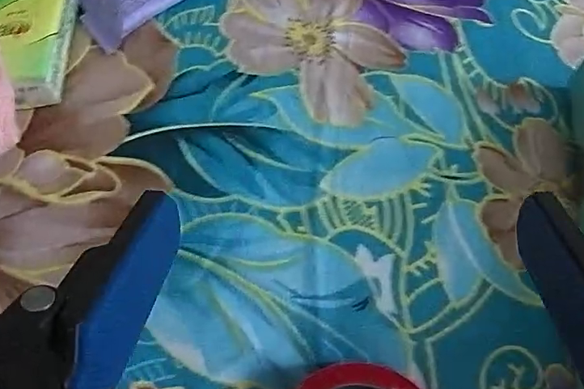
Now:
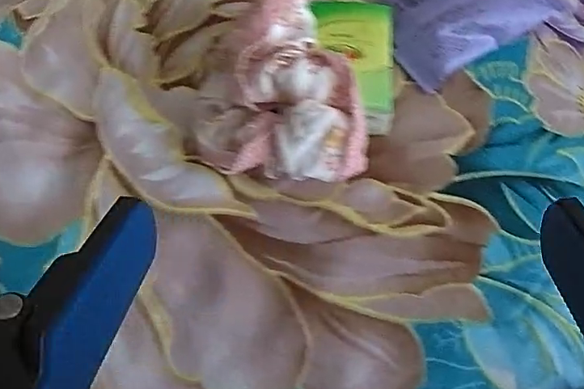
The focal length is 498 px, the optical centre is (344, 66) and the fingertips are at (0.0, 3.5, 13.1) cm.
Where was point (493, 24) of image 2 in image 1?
out of view
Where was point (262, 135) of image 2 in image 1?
out of view
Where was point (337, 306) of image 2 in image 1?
[18, 280]
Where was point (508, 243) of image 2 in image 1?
[182, 202]
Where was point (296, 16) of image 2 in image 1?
out of view
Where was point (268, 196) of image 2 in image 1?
out of view
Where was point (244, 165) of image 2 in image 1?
out of view
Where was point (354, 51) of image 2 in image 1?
[23, 25]
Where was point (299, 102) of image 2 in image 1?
out of view
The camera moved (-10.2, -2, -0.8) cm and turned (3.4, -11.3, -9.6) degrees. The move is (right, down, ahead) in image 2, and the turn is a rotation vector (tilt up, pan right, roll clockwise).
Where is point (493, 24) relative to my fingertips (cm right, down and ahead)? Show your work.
Same point in image 1: out of view, so can't triangulate
Depth ≈ 24.6 cm
Right of the camera ≈ 7.6 cm
Down from the camera ≈ -2.1 cm
Offset = (right, down, depth) − fingertips = (7.6, -2.1, 24.6) − (0.0, 3.5, 13.1) = (7.6, -5.6, 11.5) cm
Between the fingers? no
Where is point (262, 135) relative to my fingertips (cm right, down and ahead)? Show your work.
Same point in image 1: out of view, so can't triangulate
Depth ≈ 18.4 cm
Right of the camera = (x − centre x) × depth ÷ focal length = (262 − 344) × 18.4 ÷ 498 = -3.0 cm
Down from the camera = (y − centre y) × depth ÷ focal length = (135 − 66) × 18.4 ÷ 498 = 2.5 cm
Offset = (right, down, depth) − fingertips = (-3.0, 2.5, 18.4) − (0.0, 3.5, 13.1) = (-3.0, -1.0, 5.3) cm
Between the fingers? no
